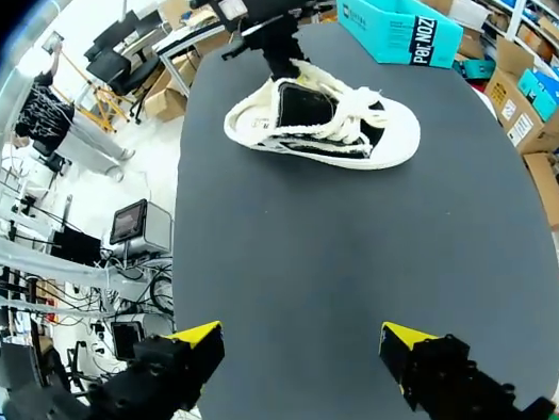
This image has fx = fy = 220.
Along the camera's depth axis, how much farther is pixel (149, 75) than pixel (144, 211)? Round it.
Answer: That's about 77 centimeters.
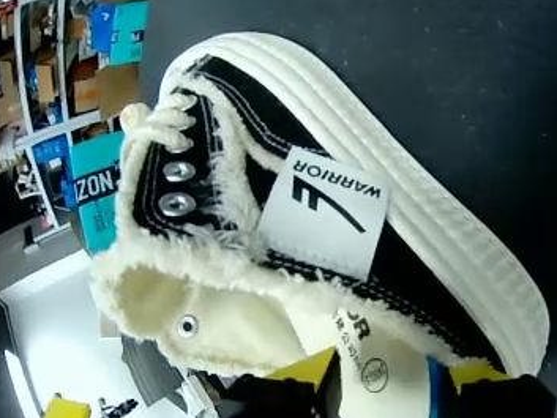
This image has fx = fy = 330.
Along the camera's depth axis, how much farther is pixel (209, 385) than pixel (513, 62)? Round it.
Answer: That's about 115 centimeters.
